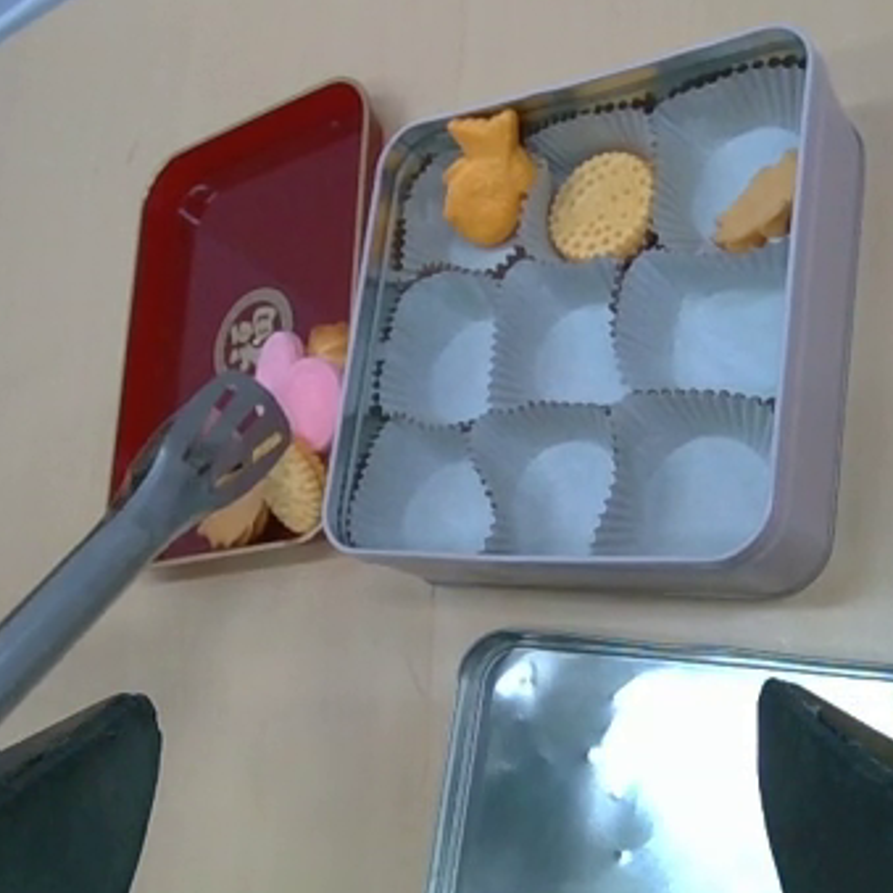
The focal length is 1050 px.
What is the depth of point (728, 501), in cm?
36.5
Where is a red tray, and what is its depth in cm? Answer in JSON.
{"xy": [254, 212], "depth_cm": 56.0}
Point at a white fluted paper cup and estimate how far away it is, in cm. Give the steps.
Location: (704, 317)
Edges: (699, 389), (702, 258)
Size in pixels = √((702 − 699)² + (389 − 258)²) = 131 px
True size ≈ 4.7 cm
Distance from the camera = focal length × true size / size in pixels = 1050 × 4.7 / 131 = 37.7 cm
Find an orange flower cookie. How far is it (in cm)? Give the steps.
Location: (488, 180)
Edges: (489, 117), (489, 246)
Size in pixels = 246 − 117 = 129 px
True size ≈ 5.1 cm
Distance from the camera = focal length × true size / size in pixels = 1050 × 5.1 / 129 = 41.5 cm
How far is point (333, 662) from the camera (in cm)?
46.3
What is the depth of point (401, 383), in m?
0.435
